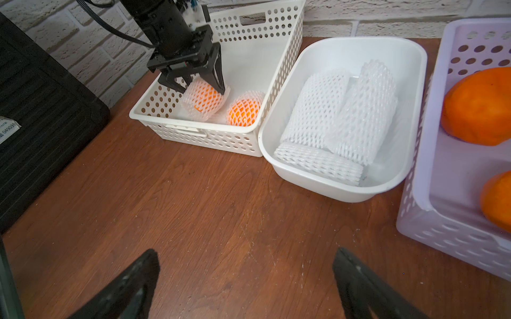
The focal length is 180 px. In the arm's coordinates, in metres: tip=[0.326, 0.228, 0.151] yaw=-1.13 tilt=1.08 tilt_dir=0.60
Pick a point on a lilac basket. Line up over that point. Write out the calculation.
Lilac basket: at (440, 218)
Going straight down, the gripper lands at: (282, 273)
Error right in the picture: about 0.132 m
Error up in the picture: about 0.029 m
Picture right, in the arm's axes = (cos(yaw), sin(yaw)) = (cos(-1.13), sin(-1.13)) = (0.427, -0.904)
Picture up, in the arm's axes = (-sin(yaw), cos(yaw)) = (0.904, 0.427)
Move = error right * picture right + error up * picture up = 0.132 * (0.427, -0.904) + 0.029 * (0.904, 0.427) = (0.083, -0.107) m
Target = tip + move = (0.326, 0.228) + (0.083, -0.107) = (0.409, 0.121) m
Distance to move = sqrt(0.083^2 + (-0.107)^2) = 0.135 m
Lined up before the move (within 0.02 m)? 0.135 >= 0.02, so no
